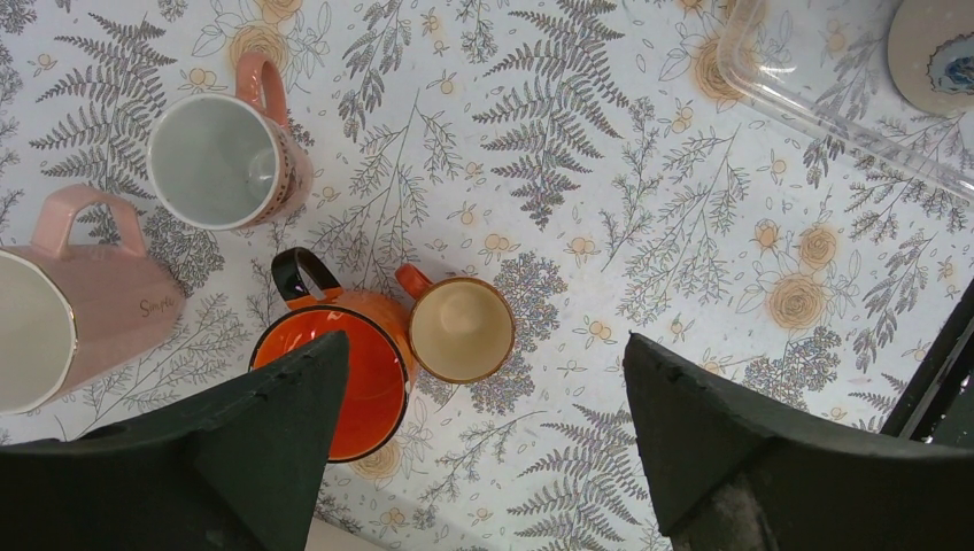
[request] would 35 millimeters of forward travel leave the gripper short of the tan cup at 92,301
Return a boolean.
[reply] True
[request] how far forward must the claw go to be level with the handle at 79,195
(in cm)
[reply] Around 10.8 centimeters forward.
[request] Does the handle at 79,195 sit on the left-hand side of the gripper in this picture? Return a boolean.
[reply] True
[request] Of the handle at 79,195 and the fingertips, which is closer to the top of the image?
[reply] The handle at 79,195 is closer to the top edge than the fingertips.
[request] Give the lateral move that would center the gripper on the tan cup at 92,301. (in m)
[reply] 0.200 meters to the left, roughly.
